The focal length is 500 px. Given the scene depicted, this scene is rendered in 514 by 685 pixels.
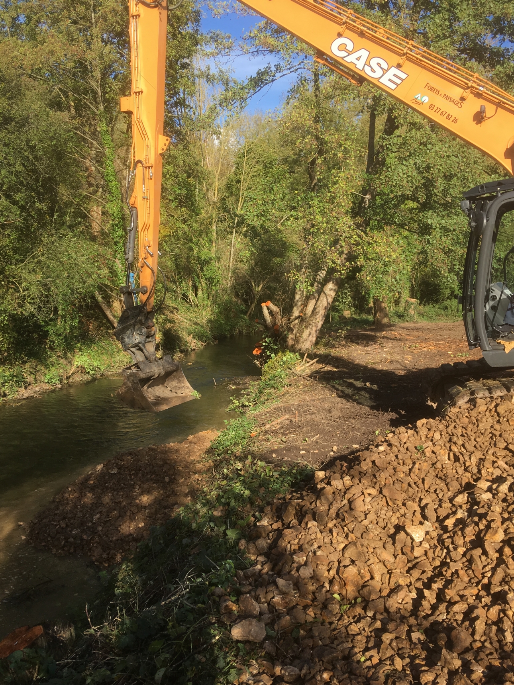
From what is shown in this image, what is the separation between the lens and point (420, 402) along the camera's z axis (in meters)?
7.84

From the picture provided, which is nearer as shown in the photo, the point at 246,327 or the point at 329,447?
the point at 329,447

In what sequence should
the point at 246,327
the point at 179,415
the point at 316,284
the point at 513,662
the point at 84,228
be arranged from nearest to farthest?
the point at 513,662
the point at 179,415
the point at 316,284
the point at 84,228
the point at 246,327

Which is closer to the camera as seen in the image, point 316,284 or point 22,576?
point 22,576

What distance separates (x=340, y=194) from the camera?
10.6 metres

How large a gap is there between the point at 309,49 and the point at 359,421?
26.5ft

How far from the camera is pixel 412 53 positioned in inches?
226

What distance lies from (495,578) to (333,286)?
1005cm

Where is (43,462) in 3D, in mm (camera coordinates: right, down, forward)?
(-3482, 1960, 8152)

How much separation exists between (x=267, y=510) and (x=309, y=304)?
30.3ft

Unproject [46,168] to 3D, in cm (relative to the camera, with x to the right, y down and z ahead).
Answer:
(-562, -464, 1316)

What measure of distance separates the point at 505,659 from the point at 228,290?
63.9 ft

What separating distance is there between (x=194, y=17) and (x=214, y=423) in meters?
16.3

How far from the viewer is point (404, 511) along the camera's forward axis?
4.09 meters

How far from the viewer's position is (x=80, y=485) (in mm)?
6774

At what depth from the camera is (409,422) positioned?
703cm

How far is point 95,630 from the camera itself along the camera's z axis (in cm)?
350

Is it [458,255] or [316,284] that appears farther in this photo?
[316,284]

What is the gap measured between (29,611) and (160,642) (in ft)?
7.59

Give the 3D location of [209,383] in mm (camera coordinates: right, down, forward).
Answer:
(-1204, 1044, 12764)

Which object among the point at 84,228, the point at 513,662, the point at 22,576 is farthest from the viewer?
the point at 84,228

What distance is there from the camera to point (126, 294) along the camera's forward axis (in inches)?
245

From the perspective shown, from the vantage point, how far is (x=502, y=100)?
5421mm
